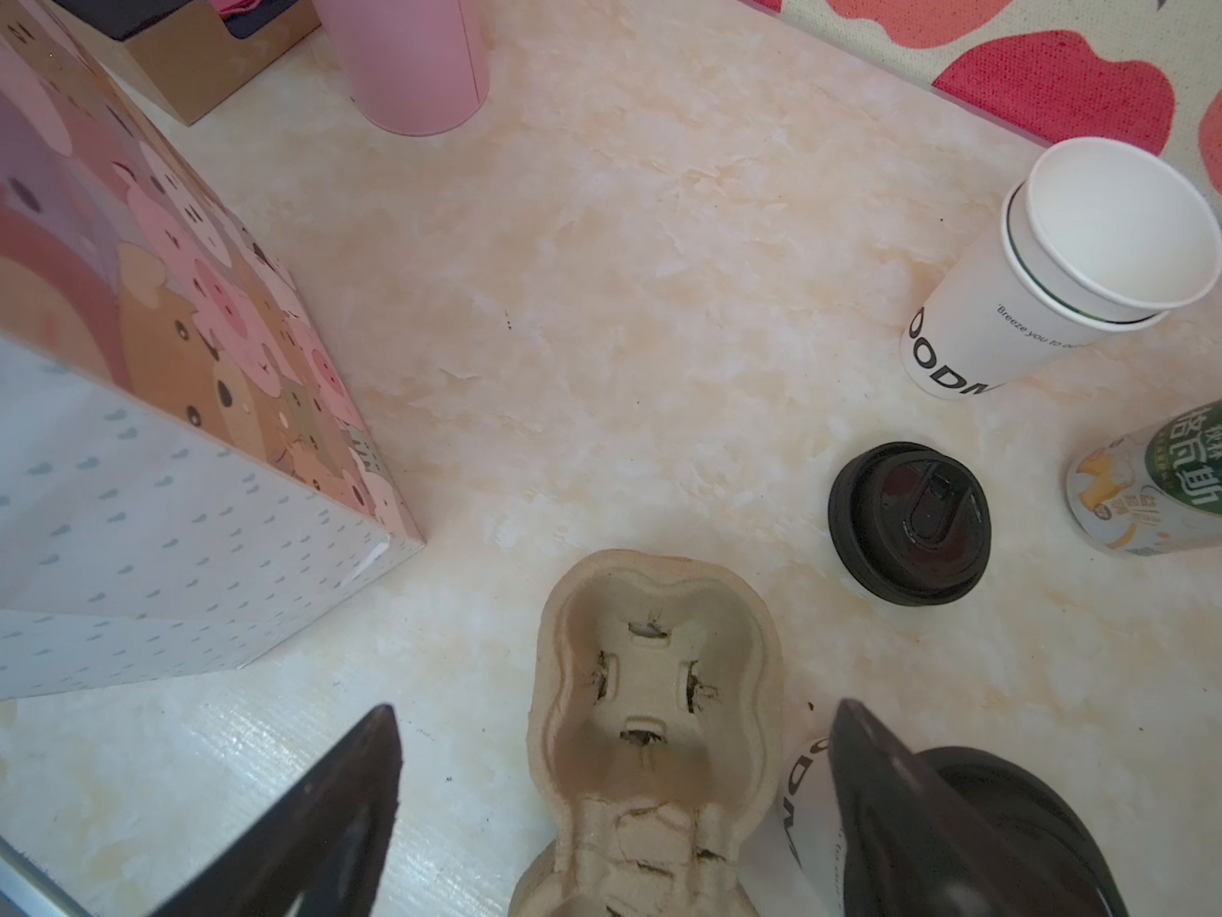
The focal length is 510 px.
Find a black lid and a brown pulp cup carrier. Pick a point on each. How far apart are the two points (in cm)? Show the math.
Black lid: pixel (909, 504), depth ≈ 28.8 cm
Brown pulp cup carrier: pixel (660, 670), depth ≈ 25.4 cm
Offset across the image ≈ 16.0 cm
Depth offset = 28.8 − 25.4 = 3.4 cm
Total distance = √(offset across the image² + depth offset²) = √(16.0² + 3.4²) = 16.4 cm
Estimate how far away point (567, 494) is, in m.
0.311
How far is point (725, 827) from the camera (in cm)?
20.4
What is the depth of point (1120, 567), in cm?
31.3
